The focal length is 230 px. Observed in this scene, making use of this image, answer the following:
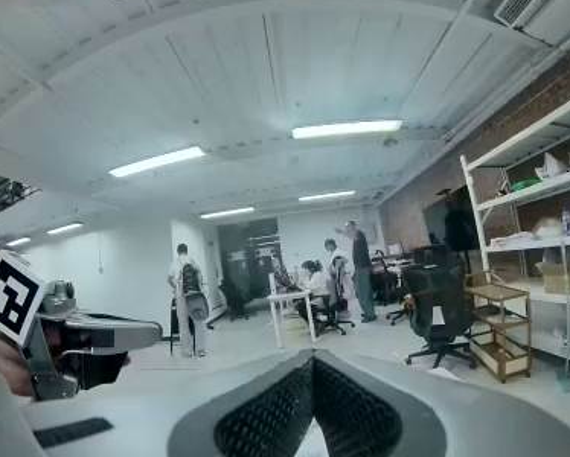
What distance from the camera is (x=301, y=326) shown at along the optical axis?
12.589ft

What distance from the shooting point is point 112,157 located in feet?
9.010

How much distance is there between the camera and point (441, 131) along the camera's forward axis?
289.0cm

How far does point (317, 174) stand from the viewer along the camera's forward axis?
4.508 m

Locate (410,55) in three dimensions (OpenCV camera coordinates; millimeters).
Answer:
(1112, -1643, 1666)

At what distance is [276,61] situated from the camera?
1.792 meters

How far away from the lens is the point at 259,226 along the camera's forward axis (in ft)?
18.313

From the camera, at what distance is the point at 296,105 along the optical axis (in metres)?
2.425

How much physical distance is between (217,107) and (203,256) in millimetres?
3962

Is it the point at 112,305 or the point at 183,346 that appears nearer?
the point at 183,346

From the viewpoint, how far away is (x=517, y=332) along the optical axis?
132.5 centimetres

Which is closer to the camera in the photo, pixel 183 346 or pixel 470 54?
pixel 470 54

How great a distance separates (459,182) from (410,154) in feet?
4.363

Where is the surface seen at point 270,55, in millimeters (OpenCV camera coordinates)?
(-158, -1467, 1718)

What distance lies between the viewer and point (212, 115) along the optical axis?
2403 millimetres

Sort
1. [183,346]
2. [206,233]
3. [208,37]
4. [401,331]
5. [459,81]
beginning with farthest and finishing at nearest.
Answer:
[206,233]
[183,346]
[401,331]
[459,81]
[208,37]

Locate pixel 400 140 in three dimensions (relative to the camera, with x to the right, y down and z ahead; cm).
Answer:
(160.5, -127.4, 291.5)

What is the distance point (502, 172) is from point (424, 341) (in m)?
2.161

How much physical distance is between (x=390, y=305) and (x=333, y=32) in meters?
4.475

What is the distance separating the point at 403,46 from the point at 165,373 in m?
4.386

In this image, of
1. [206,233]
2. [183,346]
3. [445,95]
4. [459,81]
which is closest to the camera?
[459,81]

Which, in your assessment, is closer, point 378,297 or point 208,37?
point 208,37

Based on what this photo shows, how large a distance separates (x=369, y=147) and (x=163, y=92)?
117.65 inches
